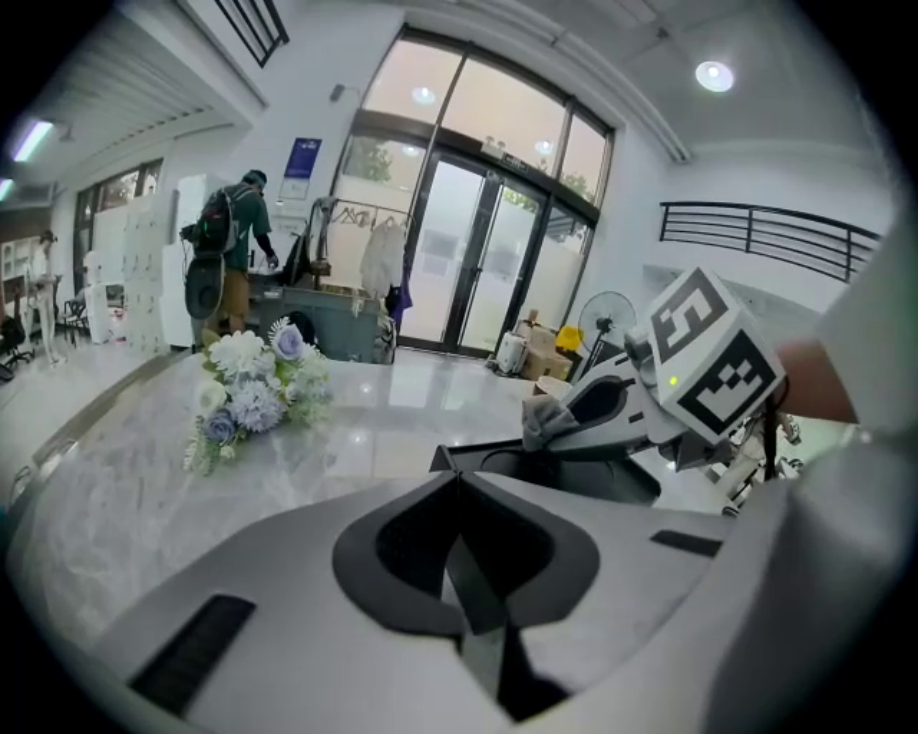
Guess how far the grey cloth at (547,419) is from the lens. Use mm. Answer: 191 mm.
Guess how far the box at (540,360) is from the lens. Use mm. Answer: 2487 mm.
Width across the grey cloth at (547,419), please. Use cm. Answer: 4.5 cm.
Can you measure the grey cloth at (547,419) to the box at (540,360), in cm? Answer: 246.3 cm.
